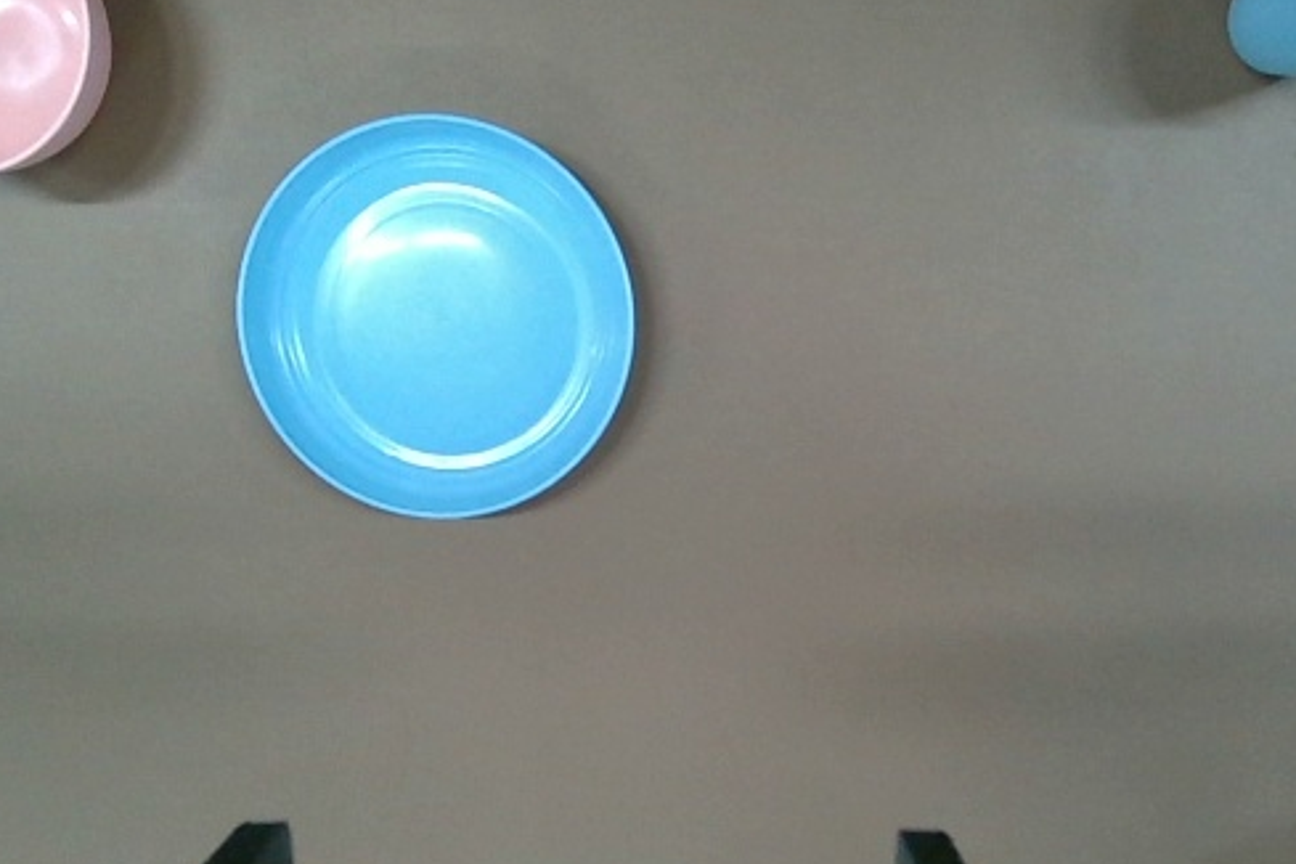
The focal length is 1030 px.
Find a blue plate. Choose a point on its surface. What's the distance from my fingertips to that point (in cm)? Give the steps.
Where the fingertips would meet: at (604, 854), depth ≈ 16.4 cm
Blue plate: at (433, 298), depth ≈ 52.7 cm
Ahead = object depth - fingertip depth = 52.7 - 16.4 = 36.3 cm
Right of the fingertips ≈ -11.2 cm
Down from the fingertips ≈ -15.4 cm
Straight-line distance = √(ahead² + right² + down²) = √(36.3² + (-11.2)² + (-15.4)²) = 41.0 cm
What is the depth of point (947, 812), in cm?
57.1
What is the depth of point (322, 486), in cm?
55.1
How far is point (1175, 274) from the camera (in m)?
0.52
